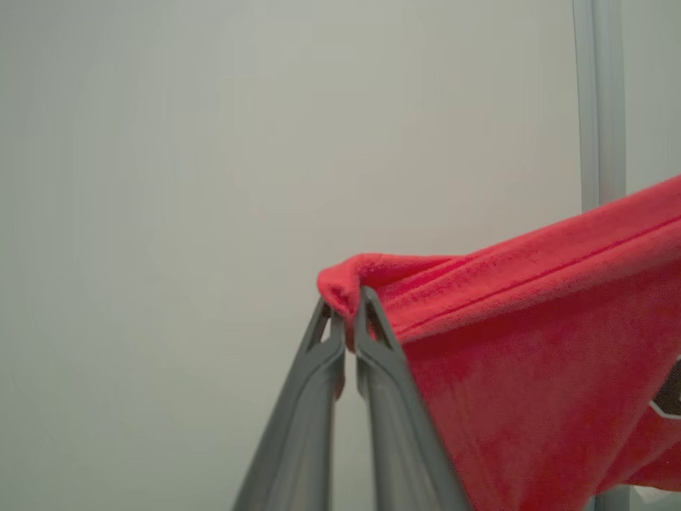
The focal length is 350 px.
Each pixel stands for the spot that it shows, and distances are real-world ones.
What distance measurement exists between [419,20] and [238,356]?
44.2cm

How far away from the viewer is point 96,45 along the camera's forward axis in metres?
0.37

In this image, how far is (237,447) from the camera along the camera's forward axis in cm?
39.5

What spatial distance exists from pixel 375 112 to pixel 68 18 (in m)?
0.35

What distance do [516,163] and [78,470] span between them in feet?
2.02

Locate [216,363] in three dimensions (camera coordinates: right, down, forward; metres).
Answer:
(-0.134, 0.116, 0.382)

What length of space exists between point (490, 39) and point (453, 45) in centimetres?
5.0

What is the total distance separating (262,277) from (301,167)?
134 millimetres

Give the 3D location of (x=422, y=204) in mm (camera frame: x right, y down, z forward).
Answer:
(94, -58, 397)

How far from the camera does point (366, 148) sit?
0.41 m

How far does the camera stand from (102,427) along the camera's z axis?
1.240 ft

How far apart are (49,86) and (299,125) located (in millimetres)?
273

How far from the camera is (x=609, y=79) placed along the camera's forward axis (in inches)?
17.01

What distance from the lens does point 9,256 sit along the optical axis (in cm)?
39.0

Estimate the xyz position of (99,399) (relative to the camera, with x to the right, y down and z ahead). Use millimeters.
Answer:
(-256, 153, 377)

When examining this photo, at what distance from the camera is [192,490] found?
15.70 inches

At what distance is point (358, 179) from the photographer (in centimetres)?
40.6

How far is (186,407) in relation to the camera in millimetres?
383
